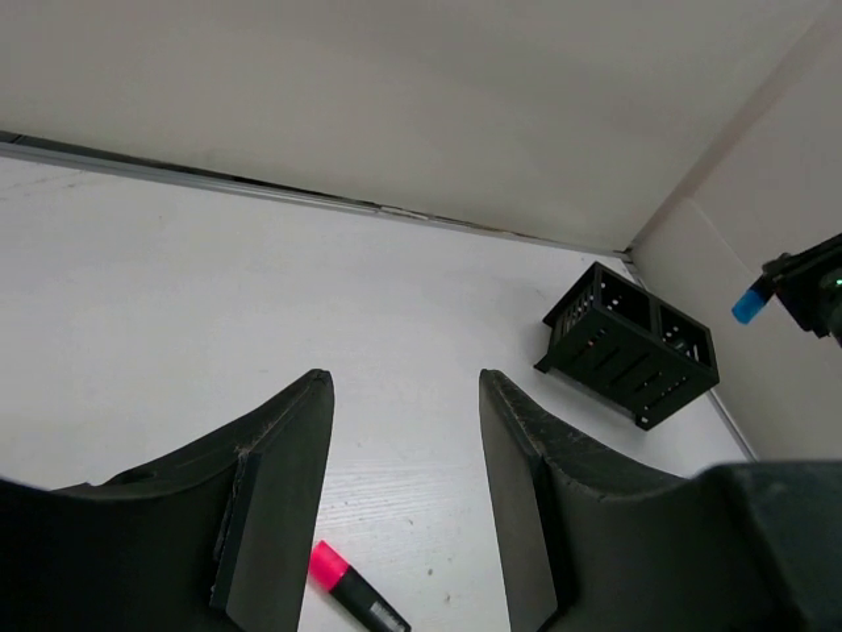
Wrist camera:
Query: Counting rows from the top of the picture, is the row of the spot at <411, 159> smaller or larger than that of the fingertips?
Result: Smaller
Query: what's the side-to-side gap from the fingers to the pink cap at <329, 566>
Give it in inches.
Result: Left: 2.8 inches
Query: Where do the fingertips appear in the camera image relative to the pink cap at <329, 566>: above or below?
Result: Above
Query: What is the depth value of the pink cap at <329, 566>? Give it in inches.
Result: 16.4 inches
